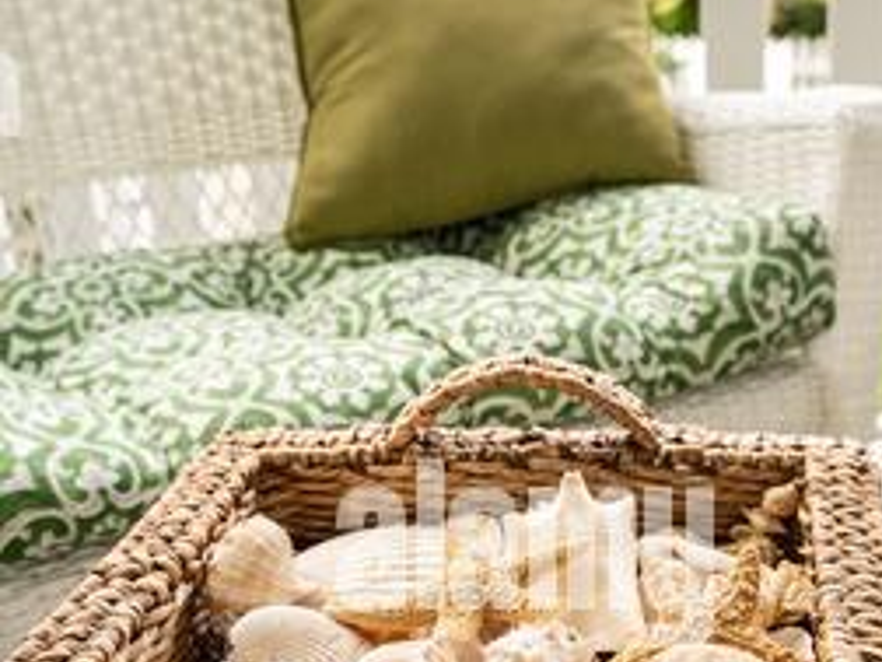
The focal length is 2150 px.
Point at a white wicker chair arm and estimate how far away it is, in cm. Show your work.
Location: (831, 183)
Edges: (785, 99), (869, 432)
Size in the image = sqrt((869 - 785)^2 + (432 - 99)^2) = 343 px
Actual size: about 33.0 cm
Distance = focal length * actual size / size in the image = 2150 * 33.0 / 343 = 206.9 cm
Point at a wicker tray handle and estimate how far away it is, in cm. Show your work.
Location: (530, 380)
Edges: (400, 411), (635, 397)
Size in the image = sqrt((635 - 400)^2 + (411 - 397)^2) = 235 px
Actual size: about 14.3 cm
Distance = focal length * actual size / size in the image = 2150 * 14.3 / 235 = 130.8 cm
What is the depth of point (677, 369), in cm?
185.6
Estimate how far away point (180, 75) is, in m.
2.27
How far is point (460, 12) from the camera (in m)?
2.14
